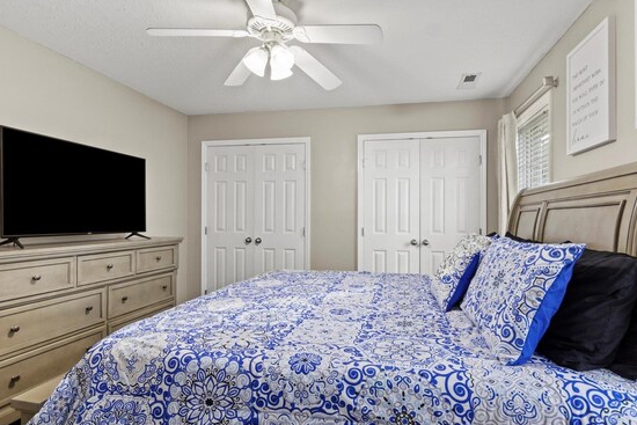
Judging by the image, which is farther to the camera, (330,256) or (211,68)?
(330,256)

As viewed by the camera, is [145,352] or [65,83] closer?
[145,352]

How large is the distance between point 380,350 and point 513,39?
2.49 meters

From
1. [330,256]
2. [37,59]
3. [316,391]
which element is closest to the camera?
[316,391]

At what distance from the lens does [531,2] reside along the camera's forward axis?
2115mm

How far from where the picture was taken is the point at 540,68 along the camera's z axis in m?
2.86

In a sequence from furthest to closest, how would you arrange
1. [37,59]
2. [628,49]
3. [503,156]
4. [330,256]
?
[330,256] > [503,156] > [37,59] > [628,49]

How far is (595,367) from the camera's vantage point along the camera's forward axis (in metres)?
1.08

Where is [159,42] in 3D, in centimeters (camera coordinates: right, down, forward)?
(-117, -125, 266)

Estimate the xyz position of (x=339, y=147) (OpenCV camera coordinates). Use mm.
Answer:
(256, -761, 4190)

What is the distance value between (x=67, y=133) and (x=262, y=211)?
206 centimetres

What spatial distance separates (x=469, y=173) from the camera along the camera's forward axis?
389cm

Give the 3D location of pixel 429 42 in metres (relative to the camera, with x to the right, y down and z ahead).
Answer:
(0.82, -1.25, 2.61)

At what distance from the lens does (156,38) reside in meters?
2.61

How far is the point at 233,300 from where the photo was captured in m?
1.98

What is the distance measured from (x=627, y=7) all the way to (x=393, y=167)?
2454 mm

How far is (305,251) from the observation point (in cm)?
424

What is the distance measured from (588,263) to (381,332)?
0.80m

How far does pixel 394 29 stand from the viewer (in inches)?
96.3

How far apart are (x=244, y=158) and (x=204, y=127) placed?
2.24 feet

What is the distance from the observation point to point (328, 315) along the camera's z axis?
1.69m

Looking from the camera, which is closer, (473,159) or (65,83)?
(65,83)

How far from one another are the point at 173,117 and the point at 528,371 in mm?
4335
